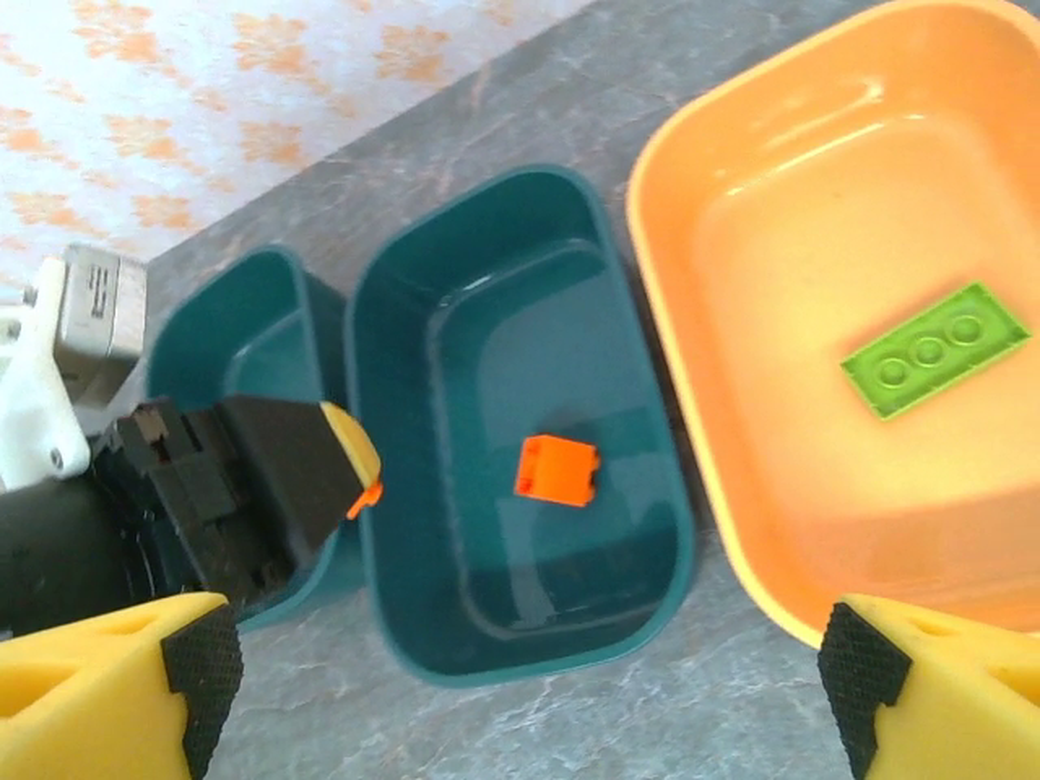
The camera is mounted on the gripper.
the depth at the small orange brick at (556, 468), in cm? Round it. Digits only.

32

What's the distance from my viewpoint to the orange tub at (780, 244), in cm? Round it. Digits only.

32

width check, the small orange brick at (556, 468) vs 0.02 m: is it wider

yes

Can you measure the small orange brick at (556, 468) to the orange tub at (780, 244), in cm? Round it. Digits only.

16

